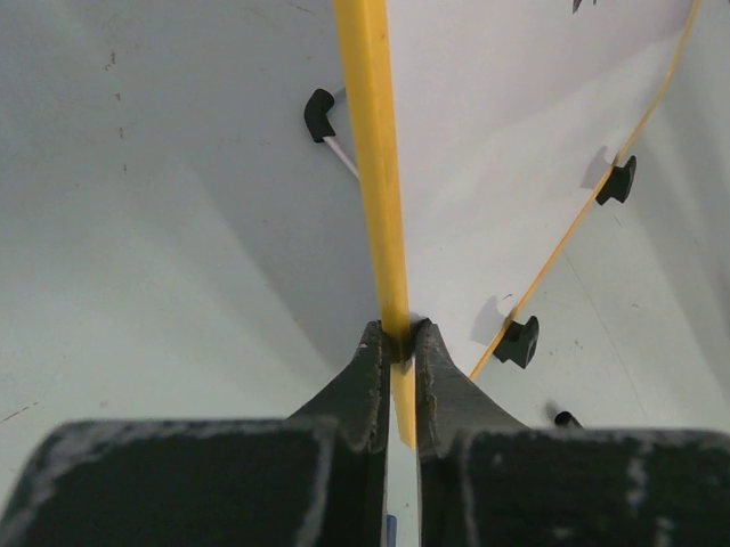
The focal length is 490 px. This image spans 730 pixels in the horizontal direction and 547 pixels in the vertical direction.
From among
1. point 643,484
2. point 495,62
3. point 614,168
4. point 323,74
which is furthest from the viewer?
point 614,168

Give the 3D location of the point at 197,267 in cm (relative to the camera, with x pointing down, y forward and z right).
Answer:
(-0.3, 21.0, -6.8)

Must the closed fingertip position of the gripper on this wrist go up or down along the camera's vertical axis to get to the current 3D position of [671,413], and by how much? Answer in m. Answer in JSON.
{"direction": "down", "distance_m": 0.082}

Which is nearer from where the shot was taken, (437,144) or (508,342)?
(437,144)

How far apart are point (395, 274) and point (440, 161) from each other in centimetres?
2.7

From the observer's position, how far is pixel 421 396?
91mm

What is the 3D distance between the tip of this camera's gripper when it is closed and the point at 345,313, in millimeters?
90

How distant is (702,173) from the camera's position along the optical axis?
16.17 inches

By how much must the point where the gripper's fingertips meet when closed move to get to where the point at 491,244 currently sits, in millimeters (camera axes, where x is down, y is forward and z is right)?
(-29, 20, 31)

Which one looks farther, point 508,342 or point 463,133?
point 508,342

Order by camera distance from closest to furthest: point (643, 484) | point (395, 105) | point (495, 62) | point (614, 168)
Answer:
point (643, 484) → point (395, 105) → point (495, 62) → point (614, 168)

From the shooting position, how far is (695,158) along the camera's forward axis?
1.344 feet

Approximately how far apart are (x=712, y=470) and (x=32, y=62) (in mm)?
241

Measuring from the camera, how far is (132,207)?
8.00 inches

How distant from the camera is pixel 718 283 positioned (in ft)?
1.29

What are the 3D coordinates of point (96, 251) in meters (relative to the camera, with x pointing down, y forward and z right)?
(-0.008, 0.195, -0.101)

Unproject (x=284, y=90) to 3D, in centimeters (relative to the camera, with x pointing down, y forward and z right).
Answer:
(-8.9, 24.2, -3.8)

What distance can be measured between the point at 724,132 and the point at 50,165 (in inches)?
21.24

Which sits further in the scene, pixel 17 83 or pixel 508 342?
pixel 508 342

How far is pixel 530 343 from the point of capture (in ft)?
0.83

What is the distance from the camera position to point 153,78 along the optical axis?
21.5cm

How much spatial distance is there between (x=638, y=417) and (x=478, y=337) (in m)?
0.18

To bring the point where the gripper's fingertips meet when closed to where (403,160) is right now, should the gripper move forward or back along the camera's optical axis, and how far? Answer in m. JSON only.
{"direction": "back", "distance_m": 0.054}

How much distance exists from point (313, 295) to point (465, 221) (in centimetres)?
10.8

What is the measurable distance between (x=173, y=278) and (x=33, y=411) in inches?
2.53

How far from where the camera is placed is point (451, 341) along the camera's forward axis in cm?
17.8

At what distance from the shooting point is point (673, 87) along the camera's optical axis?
41.2cm
